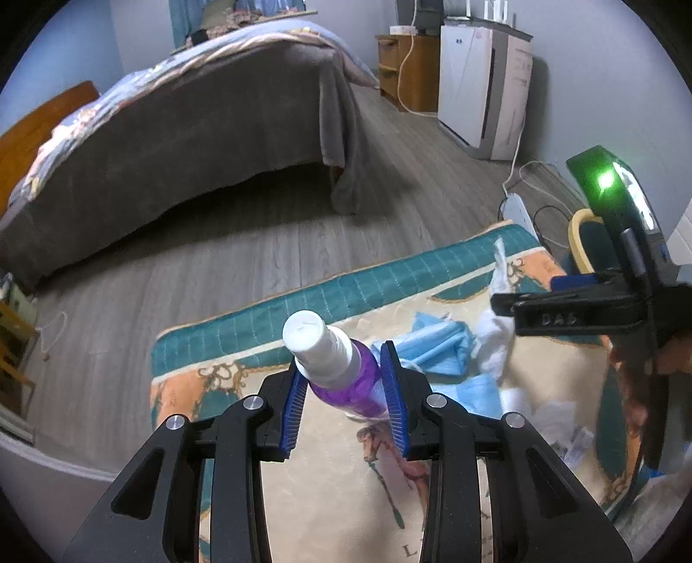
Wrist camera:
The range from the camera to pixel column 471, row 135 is 859 mm.
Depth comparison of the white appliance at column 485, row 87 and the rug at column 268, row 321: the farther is the white appliance.
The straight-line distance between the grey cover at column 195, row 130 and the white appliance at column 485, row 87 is 939 mm.
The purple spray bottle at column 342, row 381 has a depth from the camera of 95 mm.
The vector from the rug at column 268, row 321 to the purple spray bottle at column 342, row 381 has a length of 174 mm.
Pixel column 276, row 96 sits 484 mm from the camera.
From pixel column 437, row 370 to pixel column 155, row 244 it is 914 mm.
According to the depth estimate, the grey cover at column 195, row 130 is 504 mm from the camera.
